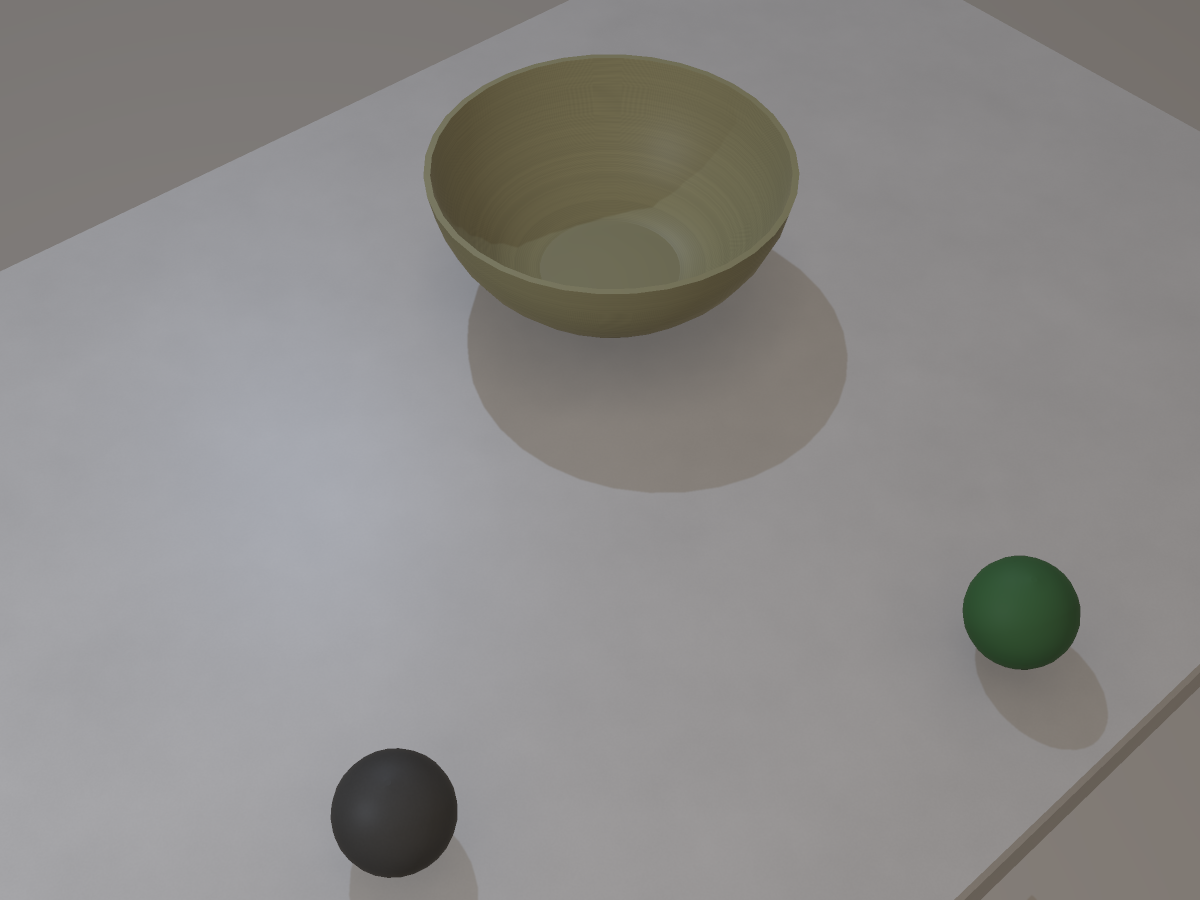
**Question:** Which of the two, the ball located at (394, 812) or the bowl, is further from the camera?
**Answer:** bowl

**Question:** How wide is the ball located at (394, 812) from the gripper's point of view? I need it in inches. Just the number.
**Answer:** 1.6

